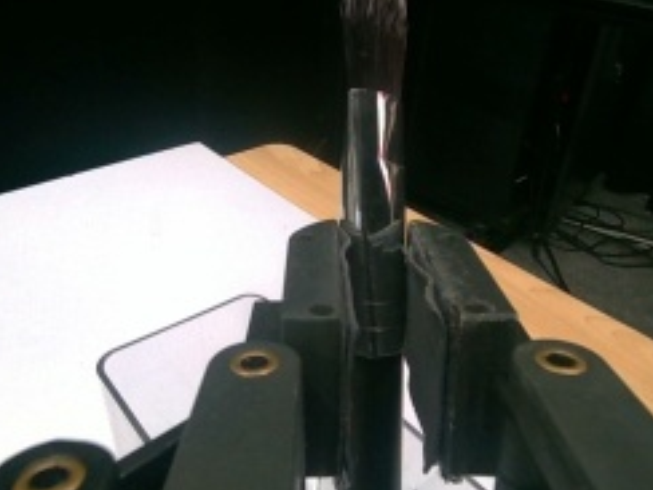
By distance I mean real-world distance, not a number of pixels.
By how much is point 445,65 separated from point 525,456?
5.461ft

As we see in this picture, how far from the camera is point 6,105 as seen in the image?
2.095 feet

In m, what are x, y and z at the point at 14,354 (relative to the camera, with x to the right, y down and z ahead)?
(-0.172, 0.061, 0.320)

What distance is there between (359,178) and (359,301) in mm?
19

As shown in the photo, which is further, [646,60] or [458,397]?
[646,60]

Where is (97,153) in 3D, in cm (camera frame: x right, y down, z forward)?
(-29.6, -11.8, 74.6)

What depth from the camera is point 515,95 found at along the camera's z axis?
1533 millimetres

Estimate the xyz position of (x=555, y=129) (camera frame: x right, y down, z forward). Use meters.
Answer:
(0.649, -0.327, 1.646)

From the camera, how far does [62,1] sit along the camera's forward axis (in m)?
0.643

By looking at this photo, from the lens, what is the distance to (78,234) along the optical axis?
0.425 m

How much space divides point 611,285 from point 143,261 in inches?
59.46

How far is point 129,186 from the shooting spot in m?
0.490

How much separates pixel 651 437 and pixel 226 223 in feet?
1.347

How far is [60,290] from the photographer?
1.212 feet

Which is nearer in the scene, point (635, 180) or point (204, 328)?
point (204, 328)

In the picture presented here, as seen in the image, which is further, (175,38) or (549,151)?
(549,151)

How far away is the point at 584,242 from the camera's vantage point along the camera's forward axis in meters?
1.787

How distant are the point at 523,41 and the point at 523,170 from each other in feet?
1.259

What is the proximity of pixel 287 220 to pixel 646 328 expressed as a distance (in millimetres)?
1320

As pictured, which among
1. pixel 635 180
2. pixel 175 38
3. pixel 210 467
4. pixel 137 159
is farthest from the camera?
pixel 635 180

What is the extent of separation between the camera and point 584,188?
193.2 cm

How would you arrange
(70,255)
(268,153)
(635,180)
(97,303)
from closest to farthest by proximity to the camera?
1. (97,303)
2. (70,255)
3. (268,153)
4. (635,180)

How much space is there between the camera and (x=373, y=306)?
0.091 m
